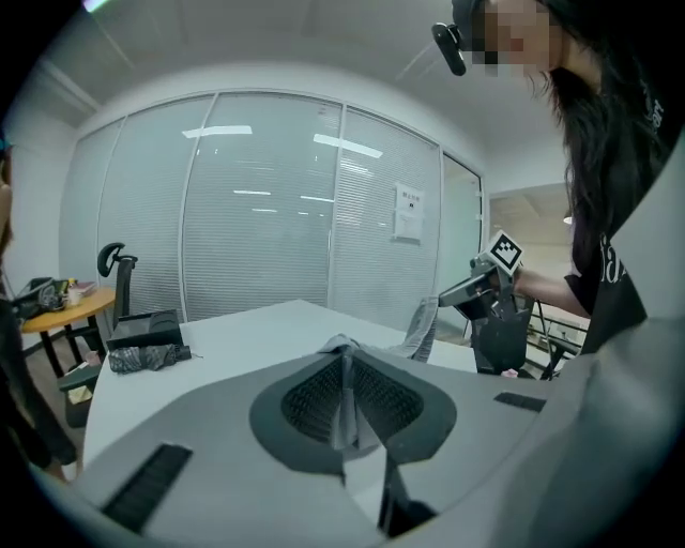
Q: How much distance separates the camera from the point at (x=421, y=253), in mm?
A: I'd estimate 1425 mm.
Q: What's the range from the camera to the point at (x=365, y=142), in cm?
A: 111.4 cm from the camera.
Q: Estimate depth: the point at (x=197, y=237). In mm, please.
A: I'd estimate 859 mm.
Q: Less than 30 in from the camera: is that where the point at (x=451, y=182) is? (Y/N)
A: N.
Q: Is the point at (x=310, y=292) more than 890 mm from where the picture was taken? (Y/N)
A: Y.
